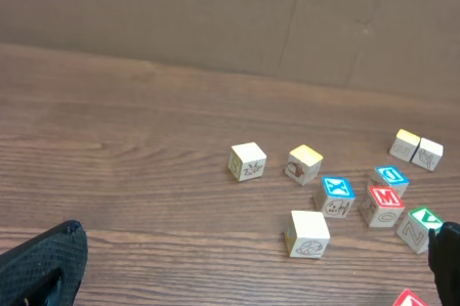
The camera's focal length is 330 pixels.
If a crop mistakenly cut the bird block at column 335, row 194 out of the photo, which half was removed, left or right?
right
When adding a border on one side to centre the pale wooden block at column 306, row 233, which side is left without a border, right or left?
left
